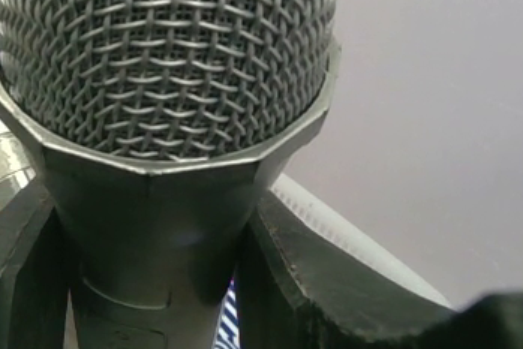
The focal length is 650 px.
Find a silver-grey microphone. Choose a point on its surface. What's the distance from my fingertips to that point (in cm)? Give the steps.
Where the fingertips would meet: pixel (152, 190), depth: about 14.9 cm
Silver-grey microphone: pixel (162, 50), depth: about 8.2 cm
Ahead = object depth - fingertip depth = 8.2 - 14.9 = -6.7 cm
Right of the fingertips: about 0.3 cm
Down from the fingertips: about -2.6 cm
Distance = sqrt(ahead^2 + right^2 + down^2) = sqrt((-6.7)^2 + 0.3^2 + (-2.6)^2) = 7.2 cm
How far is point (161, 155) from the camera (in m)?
0.089
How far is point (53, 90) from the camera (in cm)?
8.9
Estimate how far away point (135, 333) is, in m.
0.122
